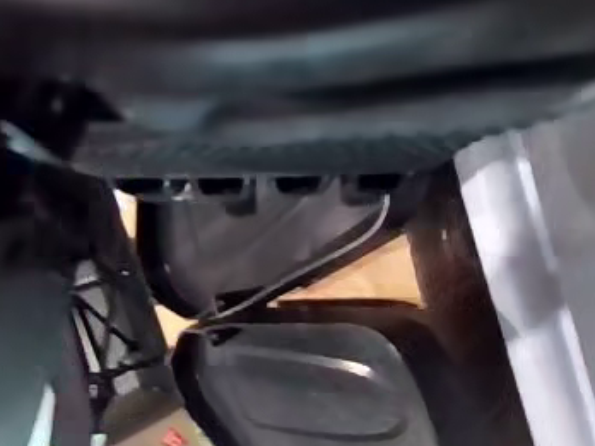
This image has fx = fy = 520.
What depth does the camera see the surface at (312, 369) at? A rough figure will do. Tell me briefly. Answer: The estimated depth of the surface at (312, 369) from the camera is 13 in.
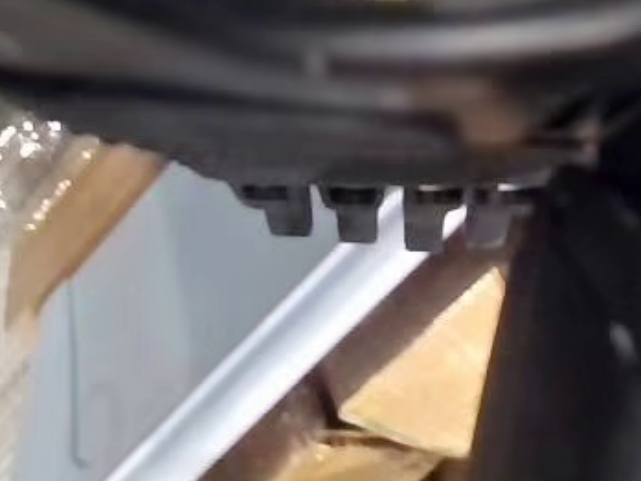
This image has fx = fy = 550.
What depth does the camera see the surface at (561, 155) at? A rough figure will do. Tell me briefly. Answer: The estimated depth of the surface at (561, 155) from the camera is 2 in.
